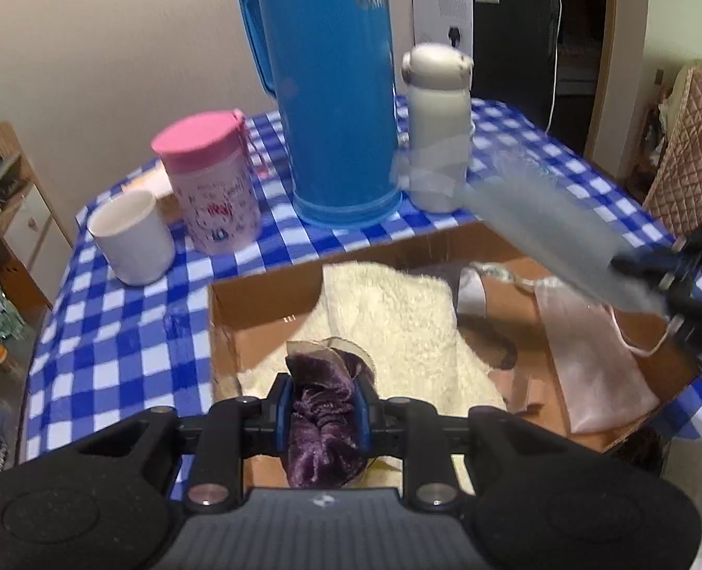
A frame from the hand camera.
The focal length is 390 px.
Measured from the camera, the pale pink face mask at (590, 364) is 26 centimetres away.
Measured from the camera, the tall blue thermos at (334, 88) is 32 centimetres away.
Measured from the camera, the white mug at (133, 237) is 34 centimetres away.
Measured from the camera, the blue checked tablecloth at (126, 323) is 35 centimetres away.
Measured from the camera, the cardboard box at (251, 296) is 31 centimetres away.
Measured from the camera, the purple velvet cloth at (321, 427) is 13 centimetres away.
